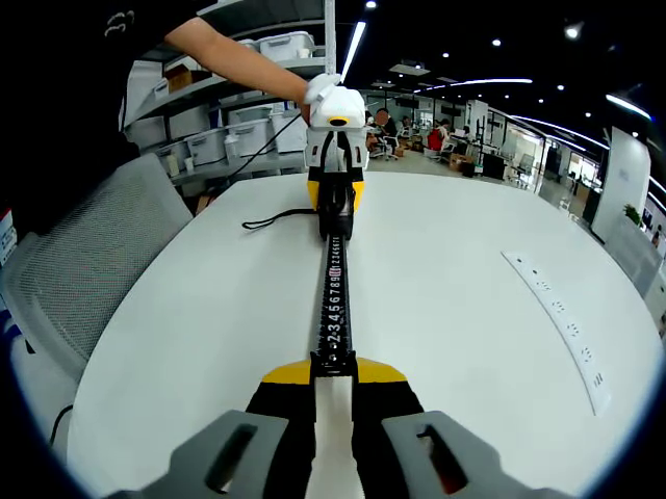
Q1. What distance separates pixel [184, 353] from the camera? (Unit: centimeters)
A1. 15.4 cm from the camera.

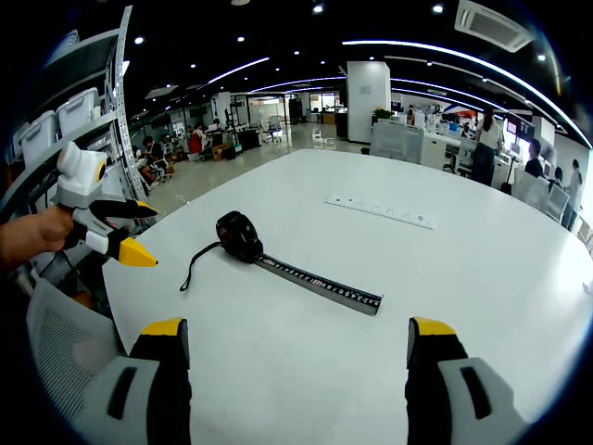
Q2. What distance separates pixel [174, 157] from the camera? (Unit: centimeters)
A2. 458.4 cm from the camera.

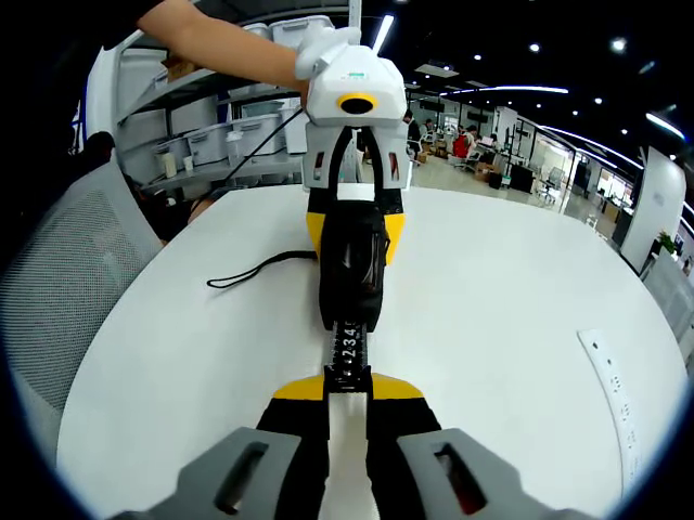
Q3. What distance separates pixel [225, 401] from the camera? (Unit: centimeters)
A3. 12.2 cm from the camera.

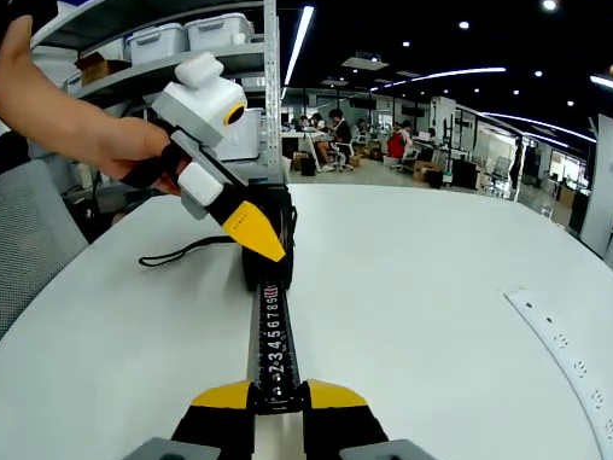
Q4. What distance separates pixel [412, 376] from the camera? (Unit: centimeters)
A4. 13.9 cm from the camera.

